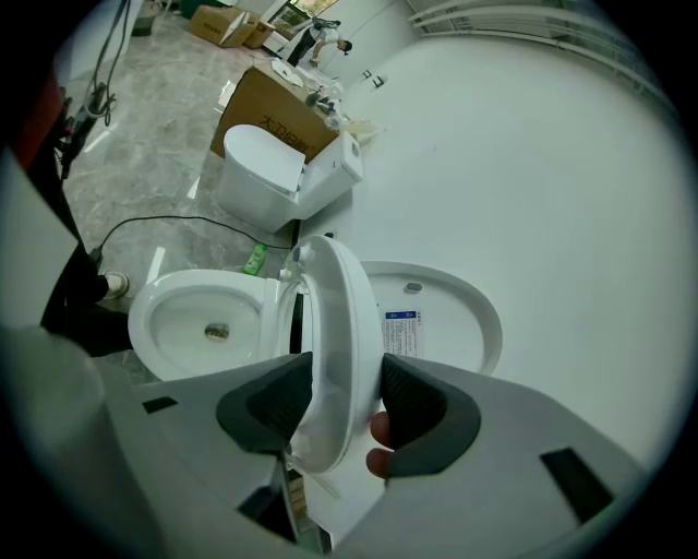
closer: the point at (267, 222) or the lid at pixel (458, 318):
The lid at pixel (458, 318)
distance between the lid at pixel (458, 318) and the point at (378, 191):
63.8 cm
the point at (378, 191) depth from viewpoint:
71.6 cm
distance camera to the point at (411, 347):
37.1 cm
